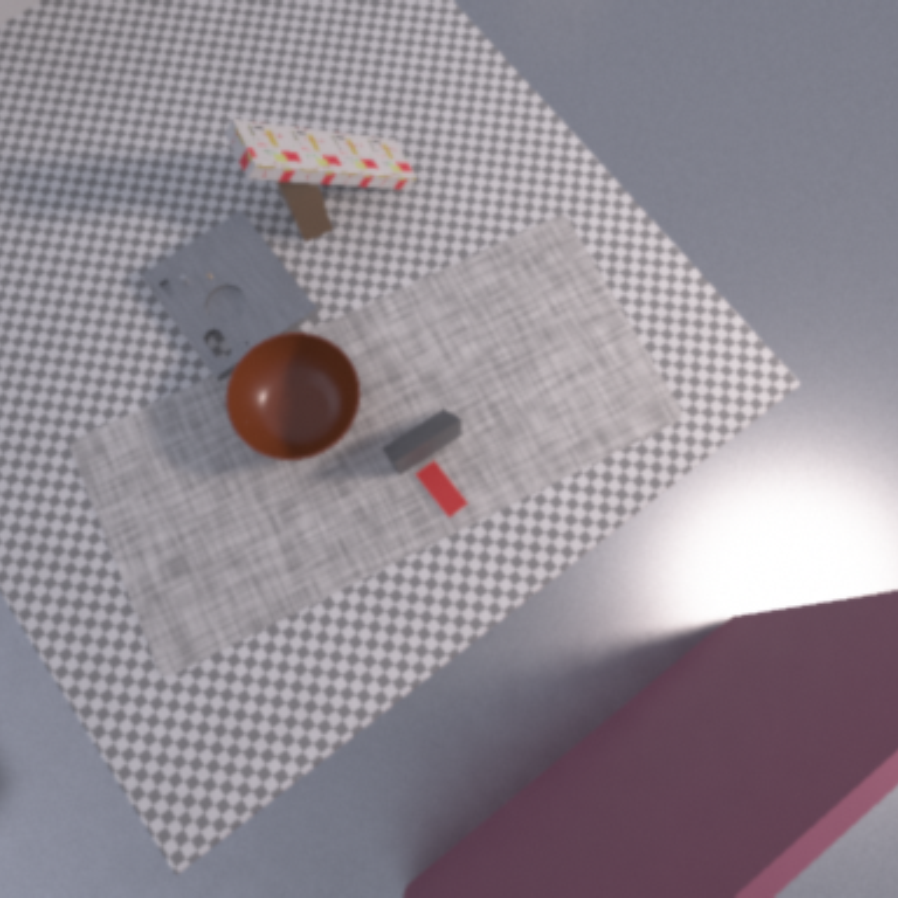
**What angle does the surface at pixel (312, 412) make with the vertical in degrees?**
about 90°

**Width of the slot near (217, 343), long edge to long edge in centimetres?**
about 2 cm

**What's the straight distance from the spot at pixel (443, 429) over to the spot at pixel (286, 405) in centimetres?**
about 20 cm

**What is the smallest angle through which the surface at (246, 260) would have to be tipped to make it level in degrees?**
about 0°

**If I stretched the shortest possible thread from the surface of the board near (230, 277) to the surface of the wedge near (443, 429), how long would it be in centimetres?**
about 18 cm

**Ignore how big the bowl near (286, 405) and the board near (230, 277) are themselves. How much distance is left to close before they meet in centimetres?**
about 3 cm

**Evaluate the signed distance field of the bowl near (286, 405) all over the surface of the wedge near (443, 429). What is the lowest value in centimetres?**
about 5 cm

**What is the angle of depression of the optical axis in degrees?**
about 76°

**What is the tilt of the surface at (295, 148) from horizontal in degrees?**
about 41°

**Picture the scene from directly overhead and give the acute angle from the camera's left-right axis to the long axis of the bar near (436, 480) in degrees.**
about 53°

